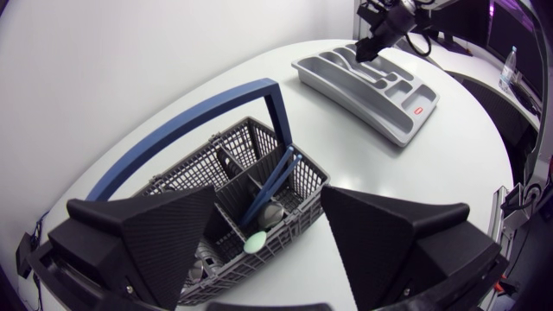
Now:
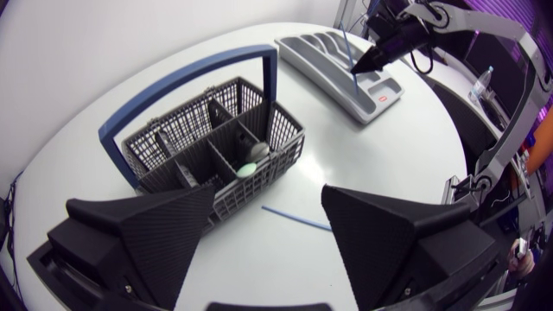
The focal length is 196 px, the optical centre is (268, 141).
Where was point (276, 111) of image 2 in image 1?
[295, 157]
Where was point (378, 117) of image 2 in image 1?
[417, 134]
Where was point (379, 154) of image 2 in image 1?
[422, 180]
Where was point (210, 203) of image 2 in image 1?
on the gripper
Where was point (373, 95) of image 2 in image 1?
[408, 109]
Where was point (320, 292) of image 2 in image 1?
out of view
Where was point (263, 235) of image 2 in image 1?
[289, 293]
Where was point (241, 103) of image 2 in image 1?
[256, 146]
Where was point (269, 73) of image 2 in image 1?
[275, 114]
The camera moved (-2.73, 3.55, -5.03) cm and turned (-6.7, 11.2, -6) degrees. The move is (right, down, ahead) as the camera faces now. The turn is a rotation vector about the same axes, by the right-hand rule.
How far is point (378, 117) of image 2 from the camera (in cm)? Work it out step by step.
Match in image 1: (417, 134)
Lens distortion: too large to triangulate
Estimated depth ≈ 46.3 cm
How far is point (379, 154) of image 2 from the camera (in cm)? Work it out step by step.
Match in image 1: (422, 180)
Lens distortion: too large to triangulate
Estimated depth ≈ 39.3 cm
